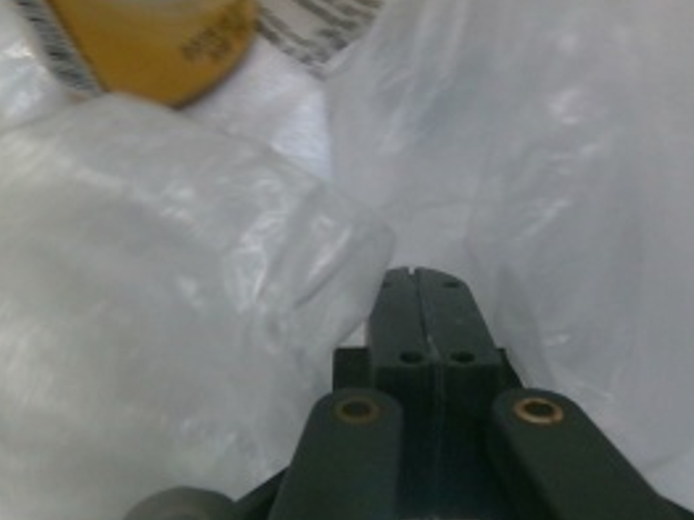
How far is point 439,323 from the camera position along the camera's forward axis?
0.088 metres

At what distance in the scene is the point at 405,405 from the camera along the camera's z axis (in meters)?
0.077

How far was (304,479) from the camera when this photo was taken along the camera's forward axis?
5.8 centimetres

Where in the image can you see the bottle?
(159,32)

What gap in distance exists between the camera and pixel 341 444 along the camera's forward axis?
63 mm

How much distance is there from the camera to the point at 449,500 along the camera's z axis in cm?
7.6

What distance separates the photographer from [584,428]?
0.215 feet

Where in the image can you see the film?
[67,294]

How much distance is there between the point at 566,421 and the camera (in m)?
0.067

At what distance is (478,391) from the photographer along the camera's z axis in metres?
0.077
